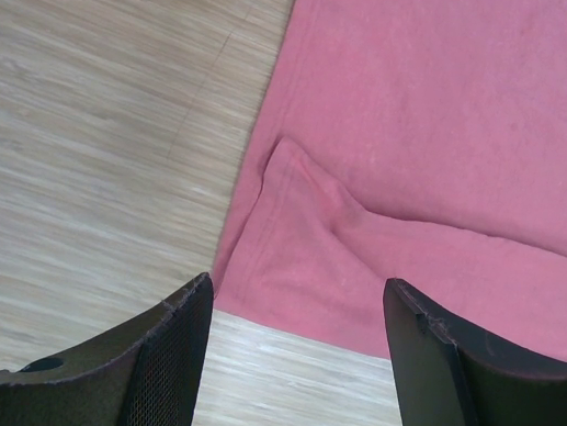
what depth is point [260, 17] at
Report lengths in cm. 32.6 cm
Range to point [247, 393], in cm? 32.8 cm
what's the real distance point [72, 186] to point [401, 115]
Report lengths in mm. 250 mm
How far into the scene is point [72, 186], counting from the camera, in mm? 311 mm
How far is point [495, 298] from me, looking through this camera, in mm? 352 mm
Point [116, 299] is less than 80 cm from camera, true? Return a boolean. True
